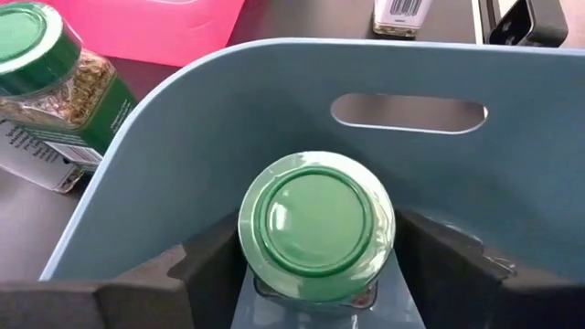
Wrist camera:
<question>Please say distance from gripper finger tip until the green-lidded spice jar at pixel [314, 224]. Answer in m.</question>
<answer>0.026 metres</answer>
